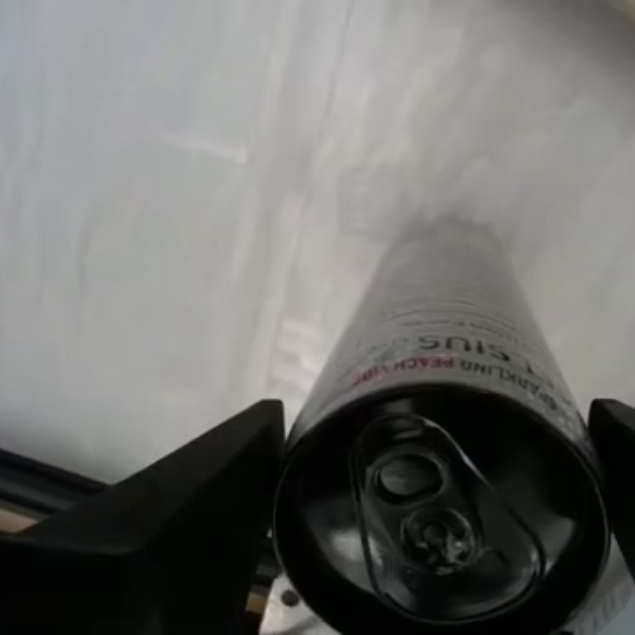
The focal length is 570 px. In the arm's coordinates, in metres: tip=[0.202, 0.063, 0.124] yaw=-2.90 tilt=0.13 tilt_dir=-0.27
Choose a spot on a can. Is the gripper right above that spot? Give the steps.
Can: at (440, 461)
Spot straight below the gripper: (431, 422)
Gap right in the picture ≈ 0.002 m
Gap up in the picture ≈ 0.004 m
Picture right, in the arm's axes = (cos(yaw), sin(yaw)) = (cos(-2.90), sin(-2.90)) = (-0.971, -0.239)
Picture up, in the arm's axes = (-sin(yaw), cos(yaw)) = (0.239, -0.971)
Move = gap right · picture right + gap up · picture up = 0.002 · (-0.971, -0.239) + 0.004 · (0.239, -0.971) = (-0.001, -0.004) m
New position = tip + move = (0.202, 0.063) + (-0.001, -0.004) = (0.201, 0.059) m
Distance to move = √((-0.001)² + (-0.004)²) = 0.004 m
Lined up (within 0.02 m)? 0.004 < 0.02, so yes
